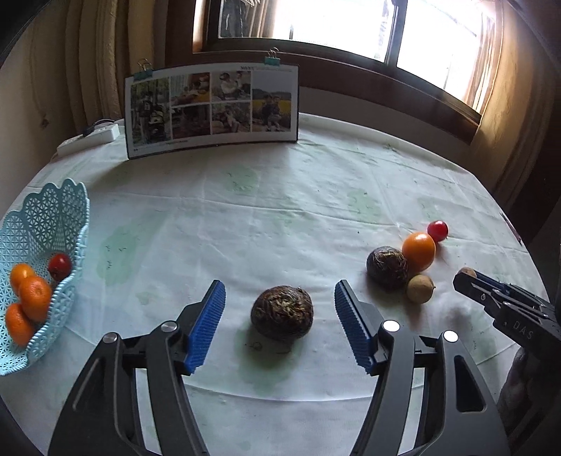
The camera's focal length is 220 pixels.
Query: Tell me how wide the dark wrinkled brown round fruit seen at (283, 310) is. (in millimetres) Roughly is fine. Answer in a sentence.
Result: My estimate is 39 millimeters.
